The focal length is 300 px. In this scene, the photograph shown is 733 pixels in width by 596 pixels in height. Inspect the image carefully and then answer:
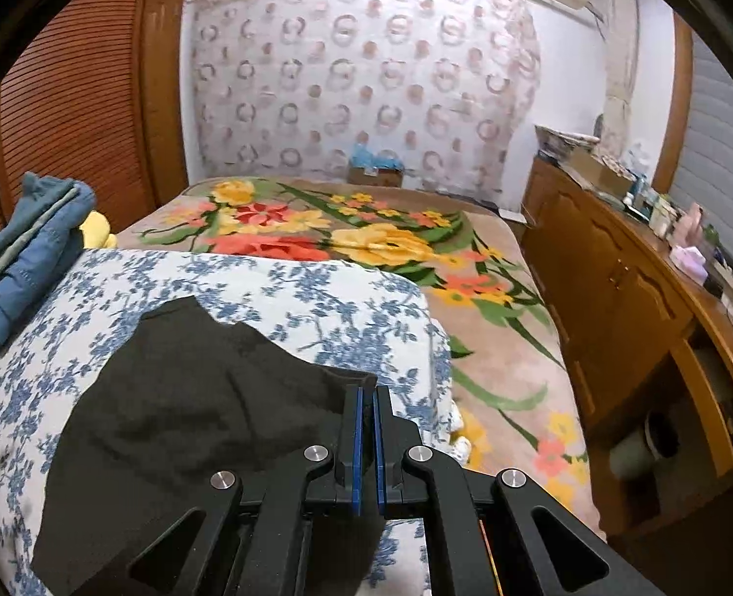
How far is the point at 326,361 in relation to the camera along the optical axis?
239 mm

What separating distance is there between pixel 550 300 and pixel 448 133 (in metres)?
1.144

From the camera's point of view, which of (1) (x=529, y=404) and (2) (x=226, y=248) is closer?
(1) (x=529, y=404)

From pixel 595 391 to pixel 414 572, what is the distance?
1272 mm

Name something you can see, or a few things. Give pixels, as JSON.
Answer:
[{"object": "wooden cabinet", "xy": [628, 298]}]

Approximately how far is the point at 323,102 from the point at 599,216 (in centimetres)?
163.6

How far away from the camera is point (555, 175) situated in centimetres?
141.4

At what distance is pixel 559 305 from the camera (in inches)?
52.87

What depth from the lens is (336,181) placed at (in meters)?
1.916

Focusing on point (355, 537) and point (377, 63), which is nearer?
point (355, 537)

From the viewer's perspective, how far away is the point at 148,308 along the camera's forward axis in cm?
26.9

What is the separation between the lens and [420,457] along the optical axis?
0.248 feet

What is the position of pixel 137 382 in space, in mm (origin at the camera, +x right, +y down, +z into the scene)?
(-180, 62, 185)

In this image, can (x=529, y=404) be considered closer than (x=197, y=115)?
Yes

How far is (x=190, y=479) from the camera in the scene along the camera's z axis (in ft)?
0.460

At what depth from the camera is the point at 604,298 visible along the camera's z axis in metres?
0.989

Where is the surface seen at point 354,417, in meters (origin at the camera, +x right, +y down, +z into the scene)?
(-0.004, 0.039, 0.095)

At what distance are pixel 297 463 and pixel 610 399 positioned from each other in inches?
50.91
